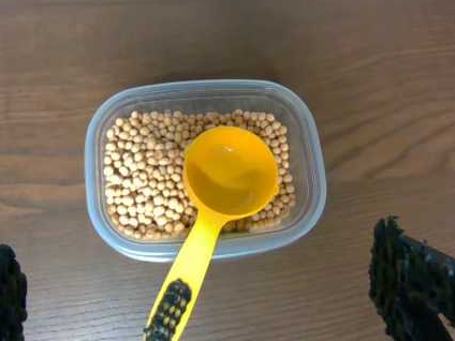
What lateral offset separates the yellow scoop at (229, 169) from the gripper's fingertips? (in inches)
Right: 1.2in
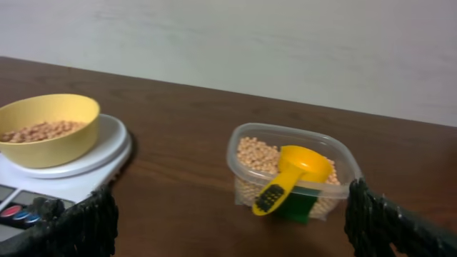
What lateral offset separates the bowl at (50, 108) from the gripper's fingertips? (in inches)
Left: 9.9in
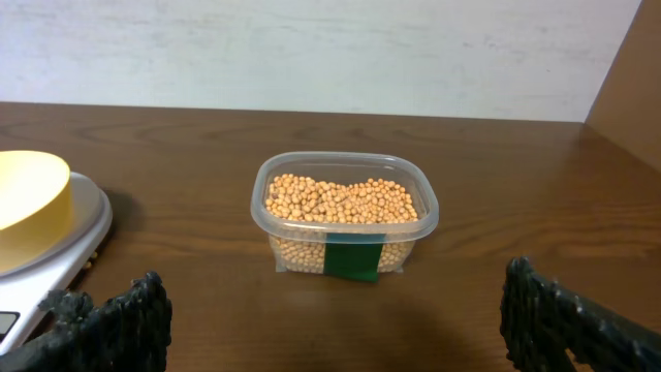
What lateral offset separates the scale at (46, 274) from the gripper's fingertips? (in inches)
Left: 8.8in
